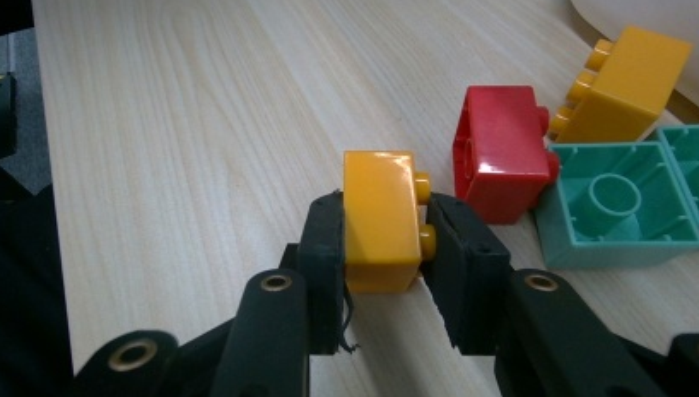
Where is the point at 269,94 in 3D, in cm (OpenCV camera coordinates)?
(-3.4, -4.4, 15.9)

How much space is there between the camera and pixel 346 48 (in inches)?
6.57

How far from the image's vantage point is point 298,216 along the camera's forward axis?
0.13 m

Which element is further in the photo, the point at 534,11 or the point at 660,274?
the point at 534,11

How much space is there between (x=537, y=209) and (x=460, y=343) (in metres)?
0.06

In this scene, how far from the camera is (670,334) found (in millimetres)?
103

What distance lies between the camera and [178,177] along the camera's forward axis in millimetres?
144

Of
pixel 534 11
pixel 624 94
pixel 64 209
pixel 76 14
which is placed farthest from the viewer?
pixel 76 14

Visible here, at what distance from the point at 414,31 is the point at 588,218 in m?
0.11

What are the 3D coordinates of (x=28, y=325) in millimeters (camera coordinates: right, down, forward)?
(-165, 65, 191)

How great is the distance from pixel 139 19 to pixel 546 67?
19.8 cm

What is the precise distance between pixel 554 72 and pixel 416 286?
107mm

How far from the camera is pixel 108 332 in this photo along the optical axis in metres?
0.12

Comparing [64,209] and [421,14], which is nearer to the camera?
[64,209]

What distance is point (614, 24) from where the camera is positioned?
0.14 metres

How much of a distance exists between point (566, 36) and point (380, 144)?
0.314 ft

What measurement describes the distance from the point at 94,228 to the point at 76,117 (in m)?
0.06

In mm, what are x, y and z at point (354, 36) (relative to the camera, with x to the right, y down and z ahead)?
(2, -74, 170)

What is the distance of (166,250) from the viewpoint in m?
0.13

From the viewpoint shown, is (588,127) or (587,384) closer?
(587,384)

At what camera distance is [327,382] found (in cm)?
10.5

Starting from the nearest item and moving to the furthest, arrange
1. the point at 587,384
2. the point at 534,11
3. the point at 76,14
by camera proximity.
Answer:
the point at 587,384, the point at 534,11, the point at 76,14

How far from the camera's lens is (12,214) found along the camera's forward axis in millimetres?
242
